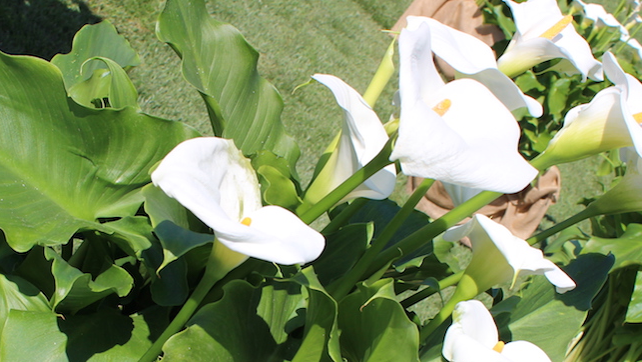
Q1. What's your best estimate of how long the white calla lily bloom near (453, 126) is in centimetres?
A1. The real-world length of the white calla lily bloom near (453, 126) comes to approximately 16.7cm.

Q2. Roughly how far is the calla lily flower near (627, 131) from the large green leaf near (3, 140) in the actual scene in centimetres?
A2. As the crow flies, the calla lily flower near (627, 131) to the large green leaf near (3, 140) is 64.4cm.

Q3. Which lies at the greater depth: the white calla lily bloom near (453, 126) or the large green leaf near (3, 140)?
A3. Of the pair the white calla lily bloom near (453, 126) and the large green leaf near (3, 140), the one farther out is the large green leaf.

